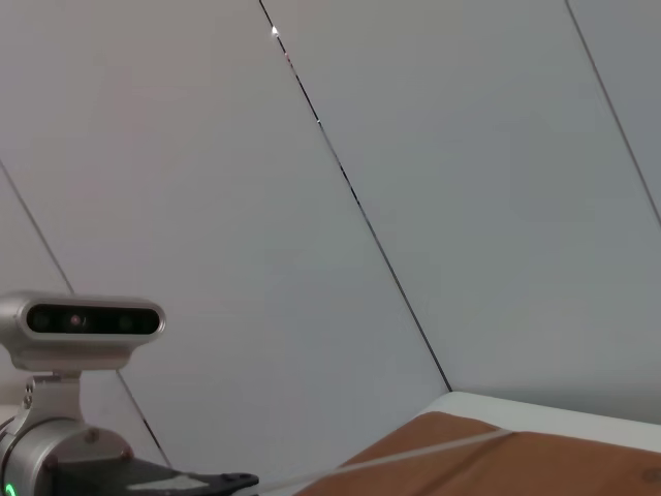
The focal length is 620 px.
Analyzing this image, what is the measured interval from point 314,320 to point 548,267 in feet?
1.193

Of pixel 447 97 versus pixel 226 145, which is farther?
pixel 226 145

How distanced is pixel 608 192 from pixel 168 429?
24.87 inches

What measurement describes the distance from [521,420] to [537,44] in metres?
0.472

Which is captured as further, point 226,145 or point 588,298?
point 226,145

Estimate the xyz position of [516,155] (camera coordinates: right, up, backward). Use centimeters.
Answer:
(20.3, 10.6, -71.0)

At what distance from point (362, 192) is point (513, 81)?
34.5 cm

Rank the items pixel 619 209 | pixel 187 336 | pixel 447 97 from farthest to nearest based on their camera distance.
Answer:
pixel 187 336
pixel 447 97
pixel 619 209

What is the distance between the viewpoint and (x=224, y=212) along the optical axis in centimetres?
90.7

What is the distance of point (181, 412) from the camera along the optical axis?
2.859 feet

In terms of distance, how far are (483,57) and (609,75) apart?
14.7 centimetres

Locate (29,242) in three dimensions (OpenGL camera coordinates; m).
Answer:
(-0.400, 0.009, -0.821)

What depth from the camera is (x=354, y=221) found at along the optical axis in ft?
3.207

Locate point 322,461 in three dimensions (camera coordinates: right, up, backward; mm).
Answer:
(-22, -318, -942)

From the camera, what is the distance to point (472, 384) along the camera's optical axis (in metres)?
0.979

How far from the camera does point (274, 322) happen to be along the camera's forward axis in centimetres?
92.8

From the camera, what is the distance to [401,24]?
29.99 inches

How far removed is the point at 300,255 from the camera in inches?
37.26

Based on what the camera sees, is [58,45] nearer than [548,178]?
No

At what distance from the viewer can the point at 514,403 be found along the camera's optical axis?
0.879 metres

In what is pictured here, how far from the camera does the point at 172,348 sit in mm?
874

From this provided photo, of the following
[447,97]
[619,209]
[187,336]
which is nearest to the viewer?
[619,209]

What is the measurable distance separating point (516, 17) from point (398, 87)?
0.203 meters
